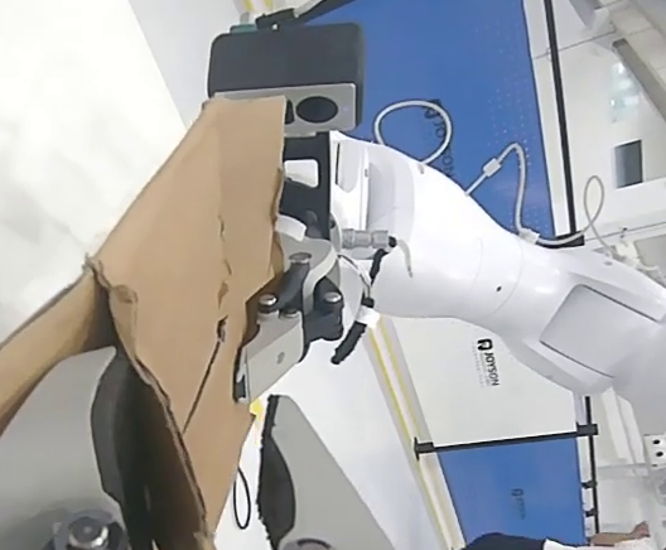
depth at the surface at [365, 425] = 126.0 inches.
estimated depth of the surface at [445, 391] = 153.5 inches.
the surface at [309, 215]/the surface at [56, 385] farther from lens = The surface at [309, 215].
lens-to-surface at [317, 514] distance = 3.7 inches.
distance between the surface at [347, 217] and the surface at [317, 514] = 12.9 inches.
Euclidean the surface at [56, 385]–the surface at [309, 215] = 10.6 inches.
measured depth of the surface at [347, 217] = 16.3 inches.
